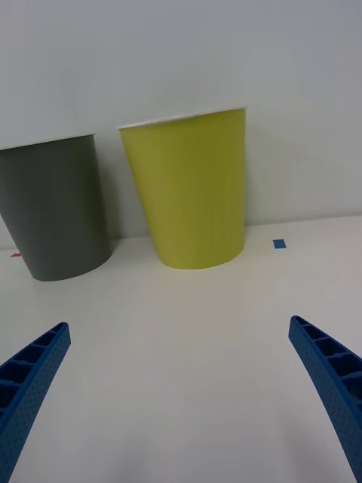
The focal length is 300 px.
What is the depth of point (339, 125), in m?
0.538
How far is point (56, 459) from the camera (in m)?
0.227
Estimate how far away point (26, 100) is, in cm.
57.9
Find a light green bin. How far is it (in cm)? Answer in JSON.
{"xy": [192, 188], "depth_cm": 42.7}
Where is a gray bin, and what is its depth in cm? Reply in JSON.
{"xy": [56, 208], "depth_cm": 47.7}
